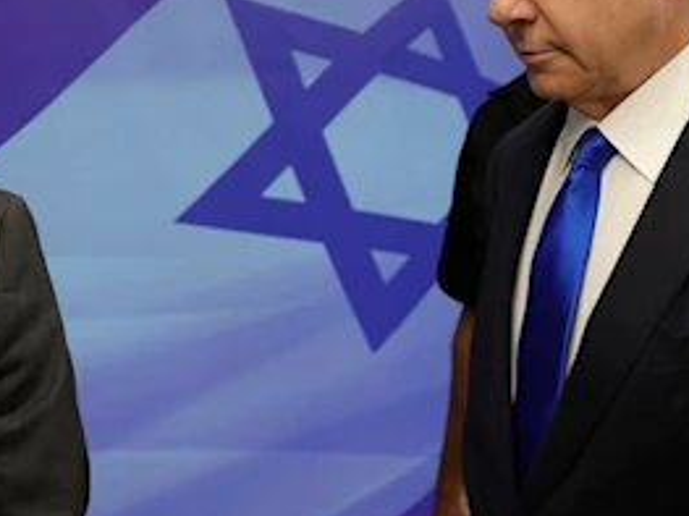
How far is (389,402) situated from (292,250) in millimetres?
472

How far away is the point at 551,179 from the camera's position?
159cm

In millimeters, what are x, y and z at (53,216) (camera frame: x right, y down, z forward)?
(-520, -74, 2617)

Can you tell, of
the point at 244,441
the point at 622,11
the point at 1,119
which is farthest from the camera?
the point at 244,441

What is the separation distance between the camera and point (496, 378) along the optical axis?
4.95 ft

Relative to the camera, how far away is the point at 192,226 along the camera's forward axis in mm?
2835

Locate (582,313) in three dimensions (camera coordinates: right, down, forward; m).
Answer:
(0.22, 0.05, 1.42)

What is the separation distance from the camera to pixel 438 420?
3.42m

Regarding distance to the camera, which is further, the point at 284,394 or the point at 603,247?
the point at 284,394

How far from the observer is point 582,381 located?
53.1 inches

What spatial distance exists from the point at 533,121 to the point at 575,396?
0.44 meters

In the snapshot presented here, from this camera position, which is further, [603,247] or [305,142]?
[305,142]

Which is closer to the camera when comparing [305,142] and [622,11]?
[622,11]

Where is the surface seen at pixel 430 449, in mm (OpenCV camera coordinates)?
(194, 433, 3414)

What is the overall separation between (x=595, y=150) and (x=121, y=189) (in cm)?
141

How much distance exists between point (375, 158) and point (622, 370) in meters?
1.93

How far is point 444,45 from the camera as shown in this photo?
3.37m

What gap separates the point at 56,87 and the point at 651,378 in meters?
1.56

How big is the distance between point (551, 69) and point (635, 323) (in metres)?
0.26

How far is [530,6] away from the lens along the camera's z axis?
4.57ft

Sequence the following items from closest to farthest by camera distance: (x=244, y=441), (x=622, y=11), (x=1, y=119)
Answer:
(x=622, y=11), (x=1, y=119), (x=244, y=441)

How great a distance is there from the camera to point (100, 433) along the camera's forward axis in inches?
106

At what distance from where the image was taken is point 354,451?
3.23 metres
